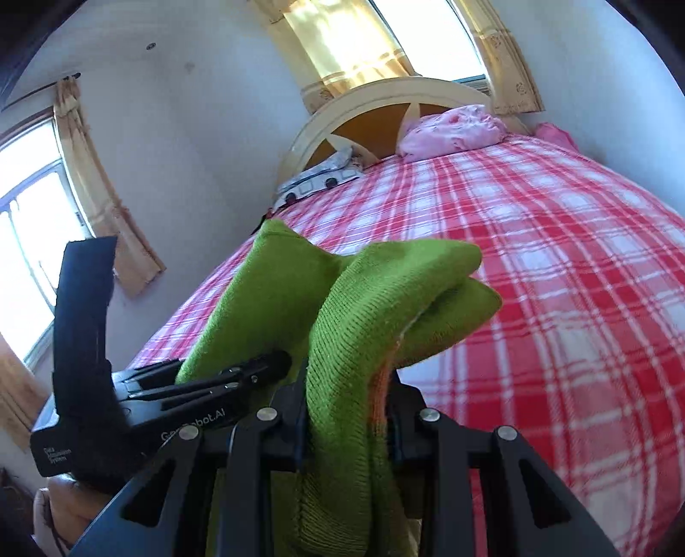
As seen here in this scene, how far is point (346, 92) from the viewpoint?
1294mm

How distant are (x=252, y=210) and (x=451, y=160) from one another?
163.2cm

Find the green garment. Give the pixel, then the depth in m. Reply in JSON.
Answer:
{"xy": [363, 308], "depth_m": 0.091}

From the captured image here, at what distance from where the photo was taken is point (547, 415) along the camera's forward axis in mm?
137

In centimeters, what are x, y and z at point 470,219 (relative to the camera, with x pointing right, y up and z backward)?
(23.1, 13.9, -43.5)

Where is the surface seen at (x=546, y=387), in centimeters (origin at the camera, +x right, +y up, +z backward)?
(15.9, -7.4, -15.4)

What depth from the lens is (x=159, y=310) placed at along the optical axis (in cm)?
134.5

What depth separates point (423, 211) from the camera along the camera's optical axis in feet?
1.83

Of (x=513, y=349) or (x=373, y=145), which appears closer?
(x=513, y=349)

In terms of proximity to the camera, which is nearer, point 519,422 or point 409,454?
point 409,454

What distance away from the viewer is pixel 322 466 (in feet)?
0.23

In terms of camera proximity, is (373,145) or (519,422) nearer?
(519,422)

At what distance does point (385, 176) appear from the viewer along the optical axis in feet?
3.49

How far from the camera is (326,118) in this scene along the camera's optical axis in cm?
143.1

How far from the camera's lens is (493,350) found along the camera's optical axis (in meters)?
0.21

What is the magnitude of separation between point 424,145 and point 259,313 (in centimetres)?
127.1

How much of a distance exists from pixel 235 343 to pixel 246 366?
0.071 ft

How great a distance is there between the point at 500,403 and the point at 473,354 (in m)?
0.06
